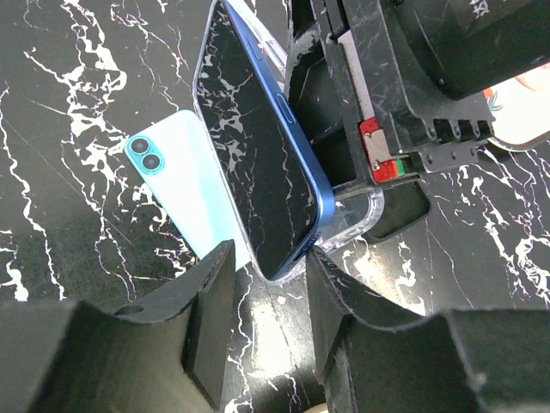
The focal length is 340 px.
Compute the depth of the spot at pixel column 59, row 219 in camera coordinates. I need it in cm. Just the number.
26.7
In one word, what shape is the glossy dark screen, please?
Rectangular
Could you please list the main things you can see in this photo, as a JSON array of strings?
["light blue phone", "blue-edged device with a dark glossy screen", "clear plastic piece", "black mechanical device with a red and green part", "dark tray", "black gripper fingers", "black and white marbled surface"]
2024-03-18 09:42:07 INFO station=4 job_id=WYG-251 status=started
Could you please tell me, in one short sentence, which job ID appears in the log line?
The job ID is WYG-251.
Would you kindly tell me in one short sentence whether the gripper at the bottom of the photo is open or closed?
The gripper is partly open, with a gap between its fingers.
